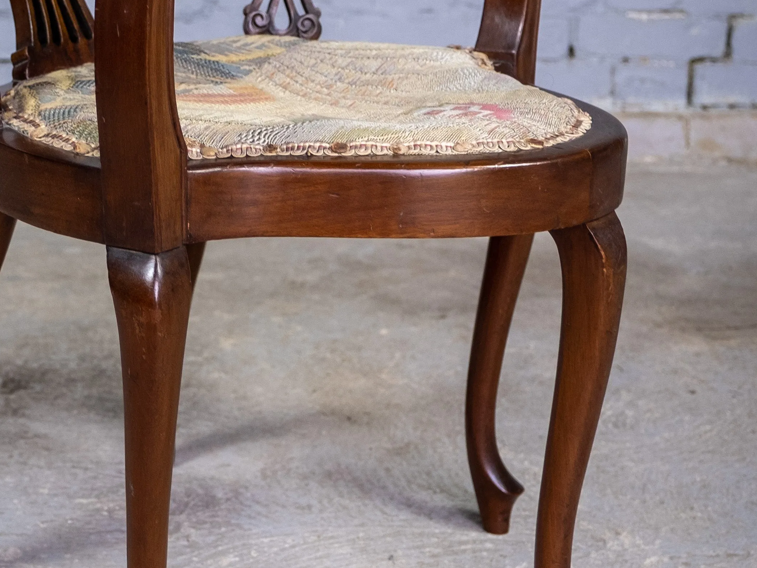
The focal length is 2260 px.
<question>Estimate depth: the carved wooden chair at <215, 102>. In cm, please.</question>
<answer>Roughly 163.1 cm.</answer>
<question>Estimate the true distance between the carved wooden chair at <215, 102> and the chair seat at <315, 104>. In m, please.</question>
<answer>Roughly 0.074 m.</answer>
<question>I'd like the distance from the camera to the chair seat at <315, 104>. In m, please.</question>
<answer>I'd estimate 1.643 m.</answer>
